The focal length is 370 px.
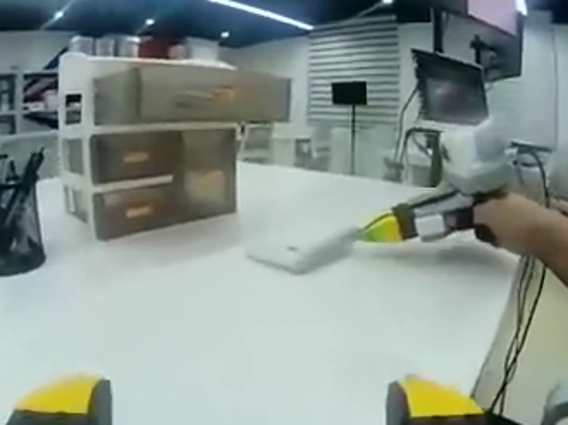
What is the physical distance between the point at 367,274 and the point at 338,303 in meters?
0.071

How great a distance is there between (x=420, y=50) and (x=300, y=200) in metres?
0.628

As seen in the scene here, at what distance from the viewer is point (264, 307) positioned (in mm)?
291

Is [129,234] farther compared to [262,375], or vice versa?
[129,234]

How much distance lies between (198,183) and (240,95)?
0.154m

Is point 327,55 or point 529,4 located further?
point 327,55

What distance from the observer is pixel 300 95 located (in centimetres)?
567.8

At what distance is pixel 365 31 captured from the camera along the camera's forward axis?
194.58 inches

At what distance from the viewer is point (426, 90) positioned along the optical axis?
3.043ft

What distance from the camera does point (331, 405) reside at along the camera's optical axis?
0.589ft

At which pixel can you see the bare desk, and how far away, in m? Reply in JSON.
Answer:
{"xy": [209, 341], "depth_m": 0.238}

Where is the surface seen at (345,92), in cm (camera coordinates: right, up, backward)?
(94.7, 181.1, -523.8)

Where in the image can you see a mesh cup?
(9,226)

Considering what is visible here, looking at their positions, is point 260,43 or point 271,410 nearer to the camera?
point 271,410

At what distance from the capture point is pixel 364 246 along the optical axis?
0.438m

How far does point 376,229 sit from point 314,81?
5552mm

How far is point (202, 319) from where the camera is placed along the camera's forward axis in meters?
0.266

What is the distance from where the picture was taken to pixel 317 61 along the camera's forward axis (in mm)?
5429

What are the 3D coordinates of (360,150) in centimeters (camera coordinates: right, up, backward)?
(114.2, 91.0, -525.1)
